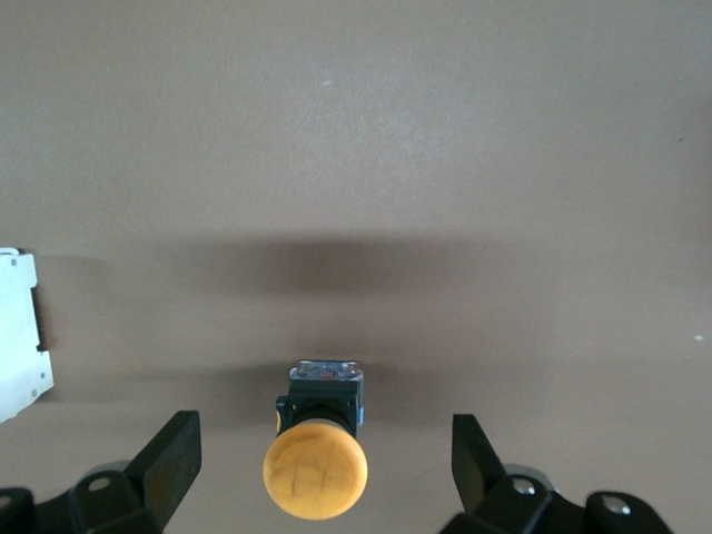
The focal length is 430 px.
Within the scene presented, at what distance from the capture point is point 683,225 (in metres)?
0.221

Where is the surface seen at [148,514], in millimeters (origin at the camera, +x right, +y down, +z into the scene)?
(-45, 52, 91)

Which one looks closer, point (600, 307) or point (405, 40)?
point (405, 40)

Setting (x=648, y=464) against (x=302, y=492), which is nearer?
(x=302, y=492)

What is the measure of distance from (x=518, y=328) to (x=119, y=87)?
236mm

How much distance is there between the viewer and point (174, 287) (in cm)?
22.4

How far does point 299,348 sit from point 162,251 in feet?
0.285

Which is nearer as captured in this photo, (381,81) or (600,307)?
(381,81)

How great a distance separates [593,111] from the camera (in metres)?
0.211

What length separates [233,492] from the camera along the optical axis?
244 mm

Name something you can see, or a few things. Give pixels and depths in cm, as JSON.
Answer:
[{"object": "white breaker", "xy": [18, 335], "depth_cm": 20.9}, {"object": "yellow button", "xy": [315, 473], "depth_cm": 15.7}]

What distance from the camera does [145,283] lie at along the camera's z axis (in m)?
0.223

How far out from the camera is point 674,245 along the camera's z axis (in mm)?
223

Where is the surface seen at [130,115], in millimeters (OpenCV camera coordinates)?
(-112, -75, 209)

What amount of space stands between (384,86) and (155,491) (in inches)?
7.41

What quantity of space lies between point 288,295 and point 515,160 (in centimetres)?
13.4

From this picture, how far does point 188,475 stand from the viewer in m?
0.140

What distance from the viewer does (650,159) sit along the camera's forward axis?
0.707 feet
